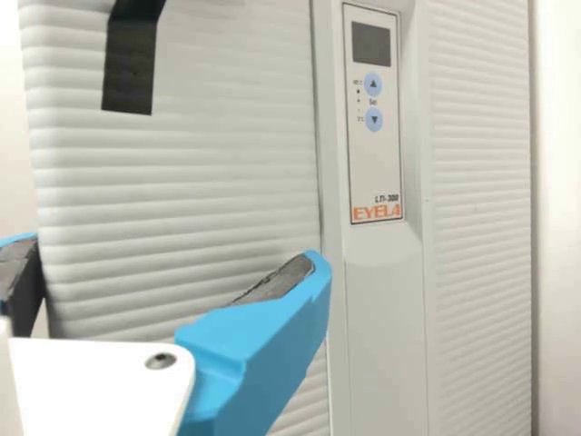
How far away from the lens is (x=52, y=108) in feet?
0.36

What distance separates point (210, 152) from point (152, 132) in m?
0.02

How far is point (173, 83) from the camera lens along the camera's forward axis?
0.13 meters

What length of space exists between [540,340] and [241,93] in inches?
9.26

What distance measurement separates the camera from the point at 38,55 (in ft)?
0.36

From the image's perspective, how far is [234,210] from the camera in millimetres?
136

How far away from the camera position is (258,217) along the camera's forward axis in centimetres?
14.1

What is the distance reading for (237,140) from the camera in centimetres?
13.7

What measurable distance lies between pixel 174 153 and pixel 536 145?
0.712 feet

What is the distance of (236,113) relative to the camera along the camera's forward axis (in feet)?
0.45

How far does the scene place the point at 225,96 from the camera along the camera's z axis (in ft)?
0.44

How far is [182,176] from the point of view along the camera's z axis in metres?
0.13

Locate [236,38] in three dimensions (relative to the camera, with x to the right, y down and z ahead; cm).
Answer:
(-1.8, -5.9, 13.6)

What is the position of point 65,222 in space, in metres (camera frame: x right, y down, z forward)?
(-0.060, 0.002, 0.111)

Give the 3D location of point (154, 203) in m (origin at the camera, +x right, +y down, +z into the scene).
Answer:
(-0.041, -0.004, 0.123)

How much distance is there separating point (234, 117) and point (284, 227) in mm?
41

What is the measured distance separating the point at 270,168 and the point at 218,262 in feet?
0.13
